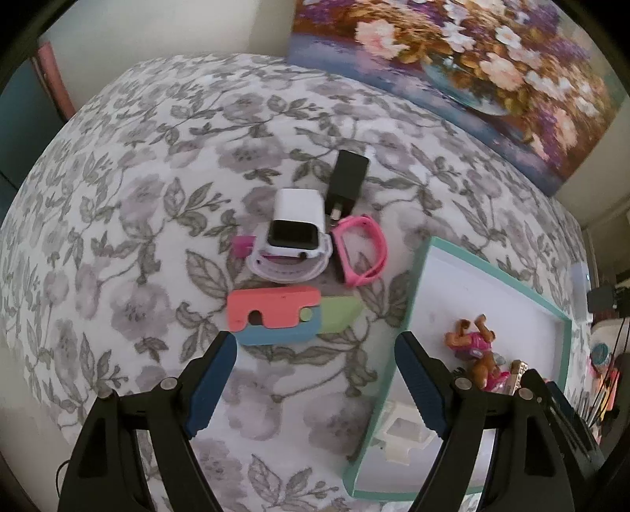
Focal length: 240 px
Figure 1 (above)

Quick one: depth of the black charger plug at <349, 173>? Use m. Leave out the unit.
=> 0.199
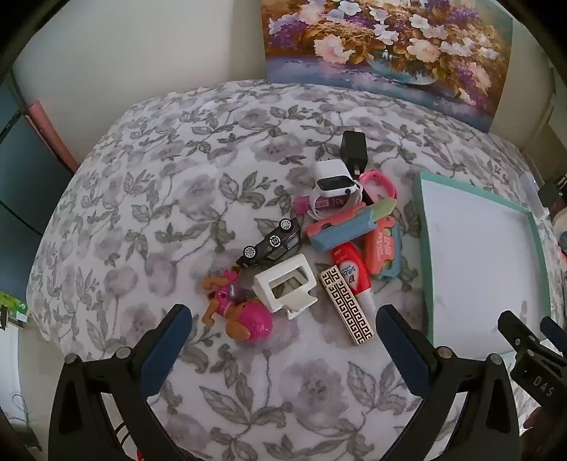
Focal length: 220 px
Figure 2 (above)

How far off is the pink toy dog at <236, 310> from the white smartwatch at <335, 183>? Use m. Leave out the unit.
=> 0.160
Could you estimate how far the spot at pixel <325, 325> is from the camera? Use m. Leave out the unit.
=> 0.200
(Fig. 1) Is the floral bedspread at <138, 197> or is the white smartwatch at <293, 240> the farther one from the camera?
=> floral bedspread
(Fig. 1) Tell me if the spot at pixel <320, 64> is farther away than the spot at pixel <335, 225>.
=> yes
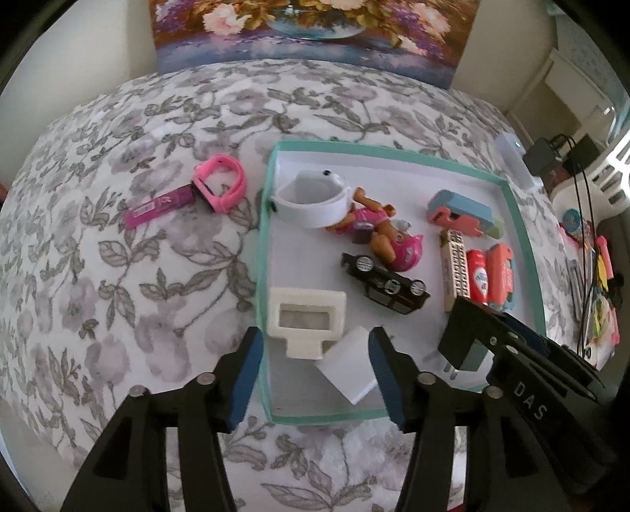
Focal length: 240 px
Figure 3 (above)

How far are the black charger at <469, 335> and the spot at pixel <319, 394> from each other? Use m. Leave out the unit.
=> 0.122
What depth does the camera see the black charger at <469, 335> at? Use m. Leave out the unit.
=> 0.147
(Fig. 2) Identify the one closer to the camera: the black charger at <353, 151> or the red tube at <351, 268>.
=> red tube
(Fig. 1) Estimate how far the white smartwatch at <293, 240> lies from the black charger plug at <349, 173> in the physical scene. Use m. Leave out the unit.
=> 0.086
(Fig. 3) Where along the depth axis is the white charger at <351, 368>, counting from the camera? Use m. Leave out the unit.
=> 0.151
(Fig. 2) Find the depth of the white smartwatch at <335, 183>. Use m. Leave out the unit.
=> 0.218
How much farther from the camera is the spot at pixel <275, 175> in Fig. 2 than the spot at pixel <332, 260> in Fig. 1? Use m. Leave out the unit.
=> 0.073
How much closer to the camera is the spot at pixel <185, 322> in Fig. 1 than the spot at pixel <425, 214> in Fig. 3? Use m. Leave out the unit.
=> 0.045
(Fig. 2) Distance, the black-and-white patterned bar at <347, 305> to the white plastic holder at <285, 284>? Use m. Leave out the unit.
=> 0.062
